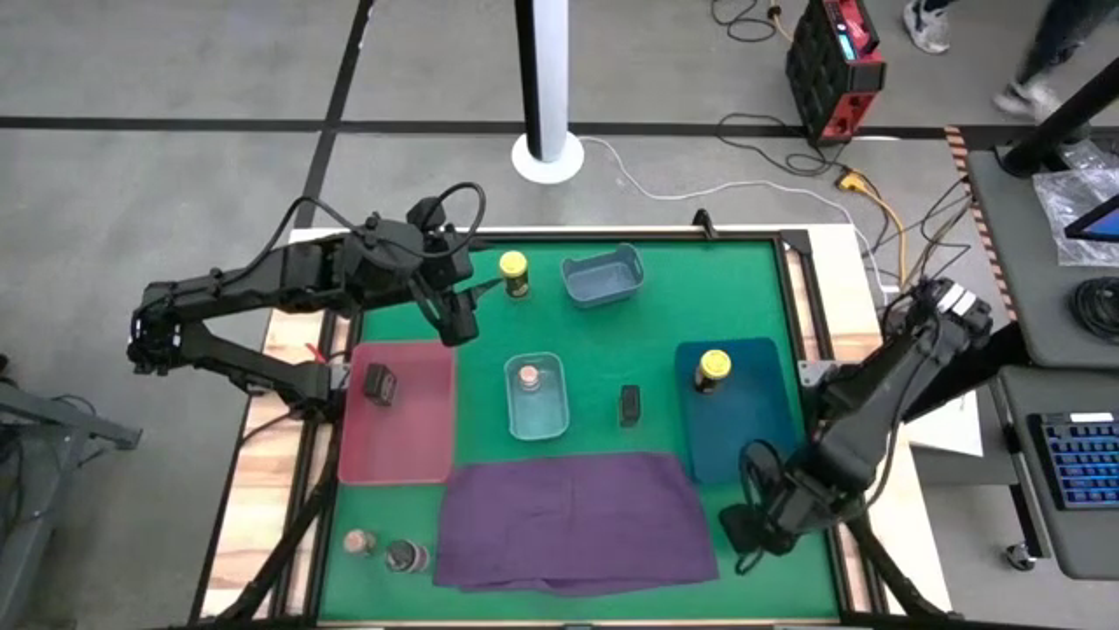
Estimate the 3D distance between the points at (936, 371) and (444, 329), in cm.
57.8
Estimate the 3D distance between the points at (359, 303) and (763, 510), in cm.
52.2
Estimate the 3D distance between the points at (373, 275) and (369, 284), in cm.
1.9
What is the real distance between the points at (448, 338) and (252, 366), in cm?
32.5
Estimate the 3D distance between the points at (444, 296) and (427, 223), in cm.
9.4
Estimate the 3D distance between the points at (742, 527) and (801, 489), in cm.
12.8
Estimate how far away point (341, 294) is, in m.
0.598
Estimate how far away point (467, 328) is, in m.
0.693
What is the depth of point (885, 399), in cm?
62.4
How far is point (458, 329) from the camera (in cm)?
69.3
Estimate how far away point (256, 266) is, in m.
0.622
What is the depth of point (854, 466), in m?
0.606
